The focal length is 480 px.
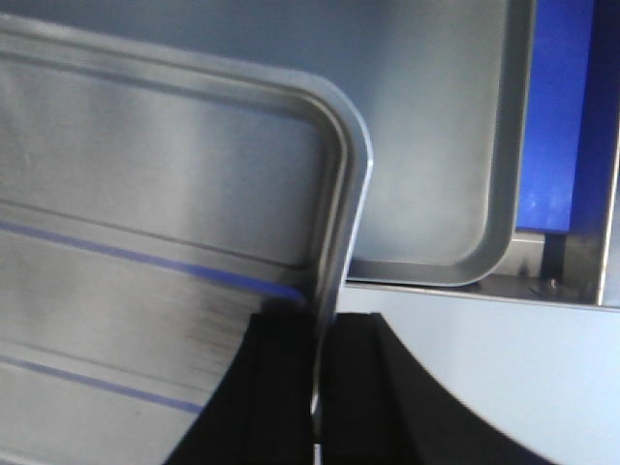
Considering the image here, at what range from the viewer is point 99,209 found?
5.23 inches

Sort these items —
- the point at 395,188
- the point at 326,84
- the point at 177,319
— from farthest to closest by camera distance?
the point at 395,188 > the point at 177,319 > the point at 326,84

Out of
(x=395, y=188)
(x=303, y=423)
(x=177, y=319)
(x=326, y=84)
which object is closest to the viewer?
(x=303, y=423)

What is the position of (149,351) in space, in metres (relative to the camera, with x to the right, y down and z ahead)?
(-0.047, 0.039, 0.142)

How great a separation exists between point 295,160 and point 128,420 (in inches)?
3.89

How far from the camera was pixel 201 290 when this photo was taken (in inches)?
5.25

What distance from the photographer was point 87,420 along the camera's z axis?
155mm

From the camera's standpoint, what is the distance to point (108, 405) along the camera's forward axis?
0.15 meters

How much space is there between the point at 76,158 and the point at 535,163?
223 millimetres

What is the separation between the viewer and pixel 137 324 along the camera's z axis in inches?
5.52

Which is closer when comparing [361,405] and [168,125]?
[361,405]

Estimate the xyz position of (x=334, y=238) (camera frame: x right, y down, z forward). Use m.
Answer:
(0.006, 0.006, 0.121)

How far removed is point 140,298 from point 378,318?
2.75 inches

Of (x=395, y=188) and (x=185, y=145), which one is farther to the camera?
(x=395, y=188)

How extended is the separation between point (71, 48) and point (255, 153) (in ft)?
0.18

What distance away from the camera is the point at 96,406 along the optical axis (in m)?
0.15

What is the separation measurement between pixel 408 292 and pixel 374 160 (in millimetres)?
74

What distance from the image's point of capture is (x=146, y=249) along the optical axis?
5.22 inches

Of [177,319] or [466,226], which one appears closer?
[177,319]

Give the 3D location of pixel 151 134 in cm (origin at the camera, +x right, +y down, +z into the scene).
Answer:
(-4.1, -2.2, 12.6)

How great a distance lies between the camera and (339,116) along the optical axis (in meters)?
0.12

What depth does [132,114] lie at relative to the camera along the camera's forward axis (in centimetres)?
12.7

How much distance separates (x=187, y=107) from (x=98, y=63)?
0.084ft
